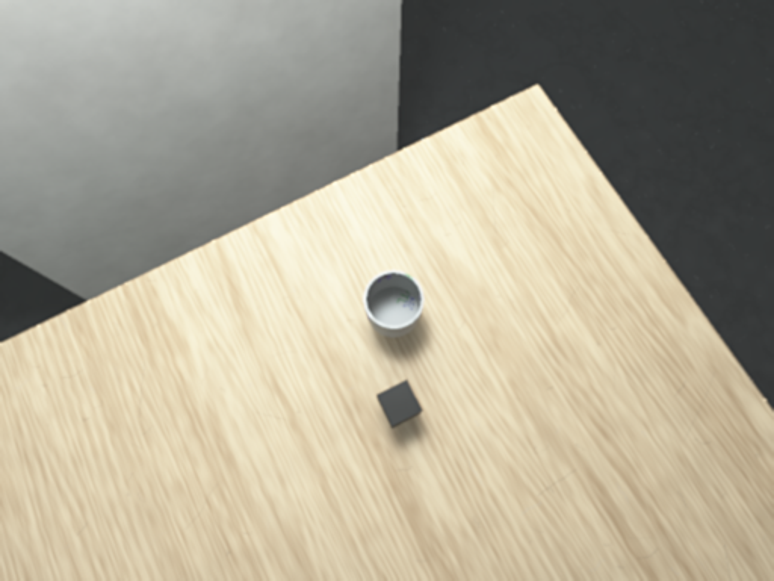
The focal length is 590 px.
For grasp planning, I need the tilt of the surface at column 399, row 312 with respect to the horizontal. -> 0 deg
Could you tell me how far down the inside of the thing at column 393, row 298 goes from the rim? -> 0.036 meters
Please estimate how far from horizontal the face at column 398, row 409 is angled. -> 0 deg
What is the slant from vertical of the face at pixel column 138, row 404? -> 90 deg
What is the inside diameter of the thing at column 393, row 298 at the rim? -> 0.046 meters
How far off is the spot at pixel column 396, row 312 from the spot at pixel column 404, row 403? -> 0.085 meters
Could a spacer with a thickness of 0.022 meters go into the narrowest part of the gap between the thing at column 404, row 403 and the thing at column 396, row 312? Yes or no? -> yes
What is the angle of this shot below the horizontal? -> 73 deg
